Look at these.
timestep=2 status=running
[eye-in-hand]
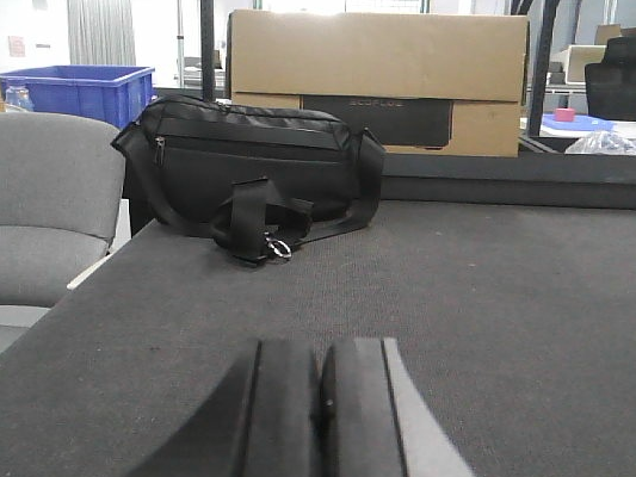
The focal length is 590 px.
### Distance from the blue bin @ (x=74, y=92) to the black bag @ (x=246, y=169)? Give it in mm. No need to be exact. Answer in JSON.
{"result_mm": 859}

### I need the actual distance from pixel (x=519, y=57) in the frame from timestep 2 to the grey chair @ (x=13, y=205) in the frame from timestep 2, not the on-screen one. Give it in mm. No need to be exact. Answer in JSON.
{"result_mm": 976}

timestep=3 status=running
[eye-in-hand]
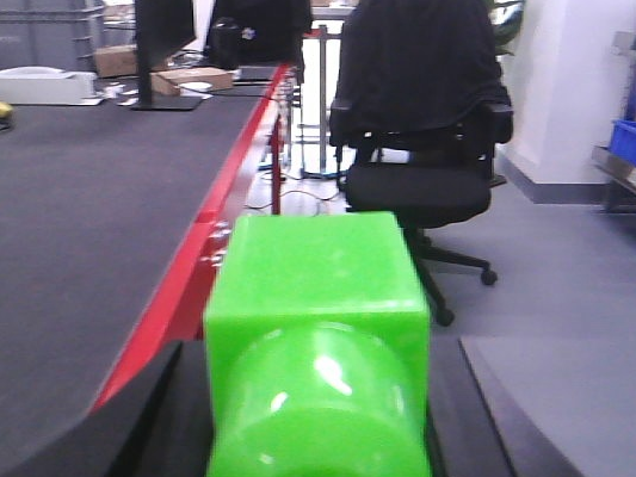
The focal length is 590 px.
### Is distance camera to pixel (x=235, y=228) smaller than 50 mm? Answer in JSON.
{"result": false}

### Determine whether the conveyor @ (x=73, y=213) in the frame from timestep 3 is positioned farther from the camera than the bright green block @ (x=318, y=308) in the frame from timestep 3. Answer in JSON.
{"result": true}

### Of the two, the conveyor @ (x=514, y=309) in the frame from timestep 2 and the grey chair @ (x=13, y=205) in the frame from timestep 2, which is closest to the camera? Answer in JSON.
{"result": "conveyor"}

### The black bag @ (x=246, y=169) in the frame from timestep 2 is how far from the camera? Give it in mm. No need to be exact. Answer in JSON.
{"result_mm": 760}

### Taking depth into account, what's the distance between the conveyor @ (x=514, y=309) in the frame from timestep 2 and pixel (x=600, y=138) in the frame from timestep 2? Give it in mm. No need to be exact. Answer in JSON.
{"result_mm": 1288}

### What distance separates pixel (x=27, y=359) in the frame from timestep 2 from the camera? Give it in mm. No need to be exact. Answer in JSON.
{"result_mm": 457}

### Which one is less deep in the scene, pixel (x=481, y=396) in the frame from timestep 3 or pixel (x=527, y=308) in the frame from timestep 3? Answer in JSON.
{"result": "pixel (x=481, y=396) in the frame from timestep 3"}

